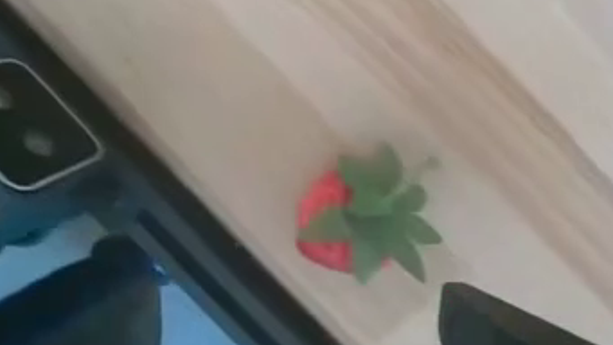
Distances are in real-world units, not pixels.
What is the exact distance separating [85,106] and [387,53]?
0.310ft

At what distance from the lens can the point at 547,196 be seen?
0.557ft

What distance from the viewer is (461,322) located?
100 mm

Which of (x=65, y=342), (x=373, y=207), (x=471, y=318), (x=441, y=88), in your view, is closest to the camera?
(x=65, y=342)

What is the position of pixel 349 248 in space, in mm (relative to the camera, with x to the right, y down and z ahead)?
(11, 19, 148)

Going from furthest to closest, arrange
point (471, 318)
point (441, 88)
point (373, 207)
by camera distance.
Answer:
point (441, 88), point (373, 207), point (471, 318)

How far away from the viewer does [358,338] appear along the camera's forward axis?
19.3cm

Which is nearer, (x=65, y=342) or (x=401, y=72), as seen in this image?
(x=65, y=342)

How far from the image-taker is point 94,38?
0.597ft

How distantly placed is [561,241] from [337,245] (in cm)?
6.9

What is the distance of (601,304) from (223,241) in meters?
0.116

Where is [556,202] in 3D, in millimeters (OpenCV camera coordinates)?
(70, 9, 170)

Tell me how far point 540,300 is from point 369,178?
0.064 meters

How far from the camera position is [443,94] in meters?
0.168

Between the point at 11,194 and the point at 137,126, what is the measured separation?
0.054 m

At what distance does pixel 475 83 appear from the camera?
0.542 ft

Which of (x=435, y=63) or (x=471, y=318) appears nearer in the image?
(x=471, y=318)

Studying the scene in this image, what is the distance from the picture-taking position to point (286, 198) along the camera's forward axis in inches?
7.22

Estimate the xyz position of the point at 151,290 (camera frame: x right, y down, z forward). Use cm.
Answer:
(-2.5, 1.9, 9.2)

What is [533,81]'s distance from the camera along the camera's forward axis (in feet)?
0.534

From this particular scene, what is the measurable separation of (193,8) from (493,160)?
3.85 inches

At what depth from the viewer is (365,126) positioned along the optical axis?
17.3 centimetres

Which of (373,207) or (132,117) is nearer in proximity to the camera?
(373,207)
